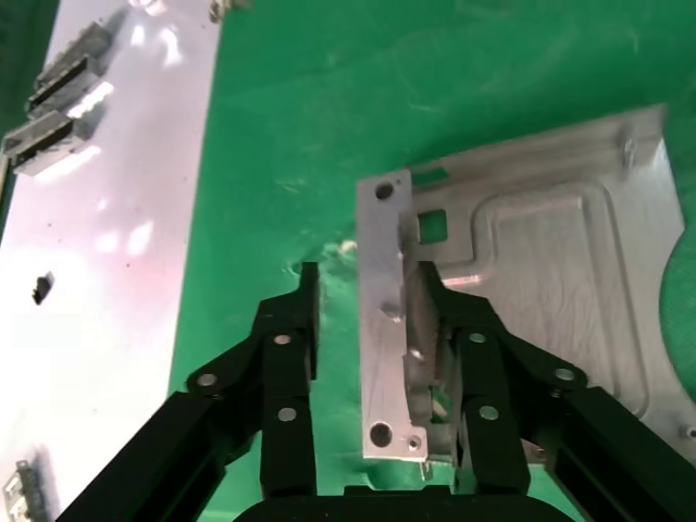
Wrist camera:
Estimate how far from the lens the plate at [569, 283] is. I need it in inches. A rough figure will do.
Roughly 7 inches
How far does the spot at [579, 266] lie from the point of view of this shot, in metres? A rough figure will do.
Roughly 0.18 metres
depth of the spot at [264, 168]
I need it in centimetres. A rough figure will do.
Roughly 29 centimetres
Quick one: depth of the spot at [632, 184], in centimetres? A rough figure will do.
Roughly 18 centimetres
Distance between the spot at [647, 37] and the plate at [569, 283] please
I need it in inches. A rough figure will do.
Roughly 4 inches
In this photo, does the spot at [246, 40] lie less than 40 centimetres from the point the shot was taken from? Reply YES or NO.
YES
